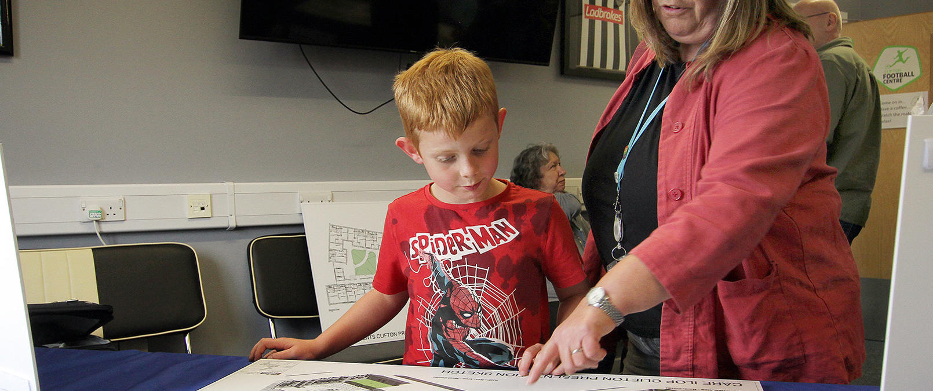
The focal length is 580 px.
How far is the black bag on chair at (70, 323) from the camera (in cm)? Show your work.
Opposite edges: (30, 326), (113, 318)
Physical size ≈ 19.9 cm
Size in pixels = √((113 − 30)² + (326 − 318)²) = 83 px
Distance from the camera = focal length × physical size / size in pixels = 580 × 19.9 / 83 = 139.1 cm
